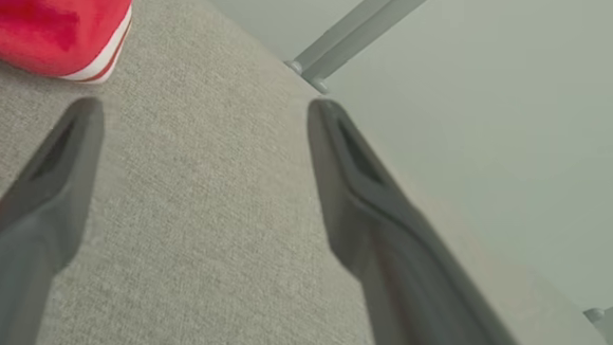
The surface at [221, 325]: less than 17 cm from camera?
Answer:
No
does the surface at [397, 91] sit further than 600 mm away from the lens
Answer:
Yes
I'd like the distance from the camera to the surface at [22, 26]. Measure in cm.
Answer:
19.0 cm, roughly.
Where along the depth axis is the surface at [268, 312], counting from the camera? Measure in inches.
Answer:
The camera is 10.1 in from the surface at [268, 312].
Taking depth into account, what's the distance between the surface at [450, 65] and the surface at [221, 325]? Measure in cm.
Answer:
The distance is about 65.2 cm.
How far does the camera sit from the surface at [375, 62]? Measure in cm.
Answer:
It's about 78.0 cm away.
